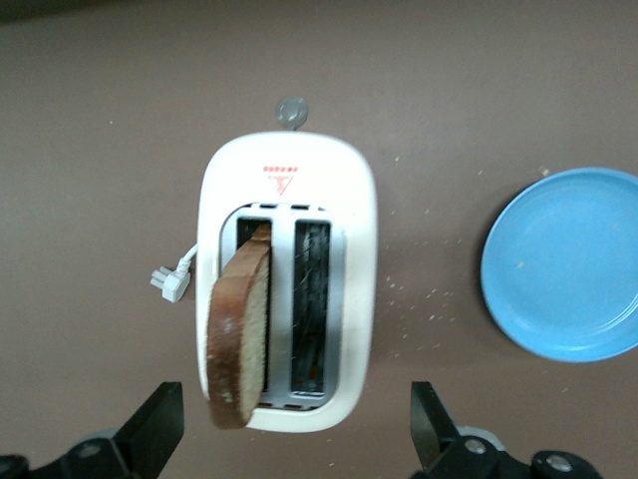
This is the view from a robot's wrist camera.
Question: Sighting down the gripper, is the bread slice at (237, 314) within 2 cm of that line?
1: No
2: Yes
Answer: 1: No

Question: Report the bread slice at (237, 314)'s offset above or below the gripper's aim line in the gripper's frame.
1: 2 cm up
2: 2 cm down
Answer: 1: 2 cm up

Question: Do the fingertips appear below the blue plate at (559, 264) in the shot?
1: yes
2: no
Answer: 1: yes

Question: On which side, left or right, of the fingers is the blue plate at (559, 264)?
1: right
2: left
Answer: 1: right

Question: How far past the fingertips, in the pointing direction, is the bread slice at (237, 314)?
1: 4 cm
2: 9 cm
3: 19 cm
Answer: 1: 4 cm

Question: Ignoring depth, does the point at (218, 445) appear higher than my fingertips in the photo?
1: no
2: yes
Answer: 1: no

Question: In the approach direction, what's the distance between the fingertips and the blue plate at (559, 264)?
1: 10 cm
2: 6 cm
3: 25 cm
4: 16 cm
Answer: 3: 25 cm

